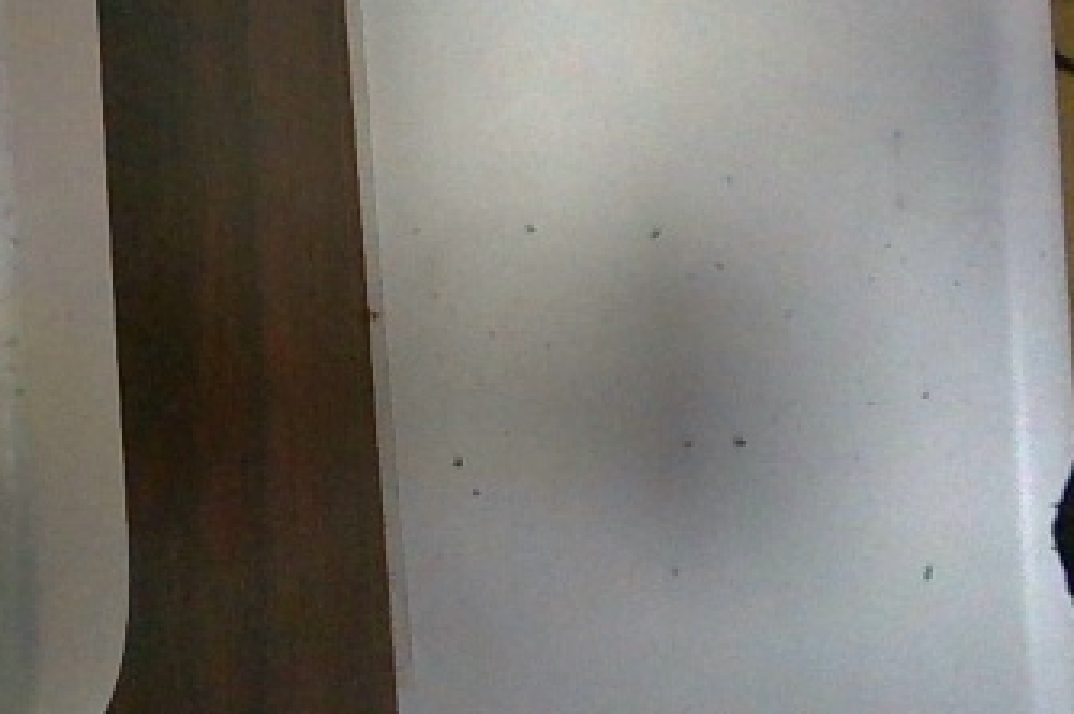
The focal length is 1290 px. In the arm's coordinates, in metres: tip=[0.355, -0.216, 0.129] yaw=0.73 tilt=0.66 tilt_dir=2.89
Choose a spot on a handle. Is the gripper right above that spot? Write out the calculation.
Handle: at (14, 258)
Spot straight below the gripper: (749, 351)
Error right in the picture ≈ -0.030 m
Error up in the picture ≈ 0.016 m
Picture right, in the arm's axes = (cos(yaw), sin(yaw)) = (cos(0.73), sin(0.73)) = (0.745, 0.667)
Picture up, in the arm's axes = (-sin(yaw), cos(yaw)) = (-0.667, 0.745)
Move = error right · picture right + error up · picture up = -0.030 · (0.745, 0.667) + 0.016 · (-0.667, 0.745) = (-0.033, -0.008) m
Target = tip + move = (0.355, -0.216) + (-0.033, -0.008) = (0.322, -0.224) m
Distance to move = √((-0.033)² + (-0.008)²) = 0.034 m
Lined up (within 0.02 m)? 0.034 ≥ 0.02, so no
